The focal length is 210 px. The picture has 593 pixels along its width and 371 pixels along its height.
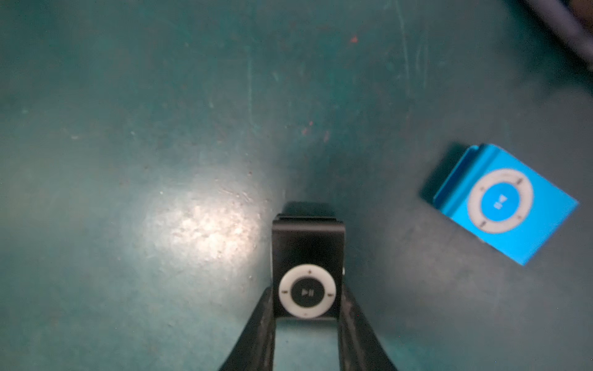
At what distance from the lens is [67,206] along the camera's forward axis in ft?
0.29

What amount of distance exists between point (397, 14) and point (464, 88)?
3.5cm

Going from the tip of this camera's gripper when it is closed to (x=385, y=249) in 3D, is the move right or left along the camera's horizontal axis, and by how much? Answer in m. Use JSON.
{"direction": "right", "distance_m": 0.034}

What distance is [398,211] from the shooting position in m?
0.09

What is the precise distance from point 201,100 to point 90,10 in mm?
47

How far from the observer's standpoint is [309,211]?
0.09 metres

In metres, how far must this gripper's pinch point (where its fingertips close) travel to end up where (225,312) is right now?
0.04

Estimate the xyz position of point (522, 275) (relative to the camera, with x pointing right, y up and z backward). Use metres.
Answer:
(0.093, -0.038, -0.089)

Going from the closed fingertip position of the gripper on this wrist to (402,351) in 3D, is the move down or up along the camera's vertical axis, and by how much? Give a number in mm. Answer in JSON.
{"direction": "down", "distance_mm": 24}

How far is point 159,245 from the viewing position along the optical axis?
9.1 centimetres

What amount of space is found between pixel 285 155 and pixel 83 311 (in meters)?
0.12

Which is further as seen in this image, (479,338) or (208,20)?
(479,338)

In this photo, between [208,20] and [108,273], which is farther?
[108,273]

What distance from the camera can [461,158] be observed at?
8.1cm

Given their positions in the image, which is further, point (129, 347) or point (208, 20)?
point (129, 347)

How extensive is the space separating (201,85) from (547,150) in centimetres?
13.4

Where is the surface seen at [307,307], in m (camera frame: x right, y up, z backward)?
(0.001, -0.044, -0.078)

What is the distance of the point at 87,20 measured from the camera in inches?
2.97

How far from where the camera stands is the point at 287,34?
0.07 metres

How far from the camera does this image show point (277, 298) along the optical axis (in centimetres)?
7.7

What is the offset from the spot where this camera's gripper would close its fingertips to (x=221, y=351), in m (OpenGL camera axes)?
(-0.041, -0.026, -0.006)

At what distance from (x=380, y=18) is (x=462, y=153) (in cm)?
5.6

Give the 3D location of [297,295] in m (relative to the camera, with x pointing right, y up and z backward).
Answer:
(-0.002, -0.039, -0.077)

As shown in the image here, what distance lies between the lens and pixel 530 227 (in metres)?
0.08
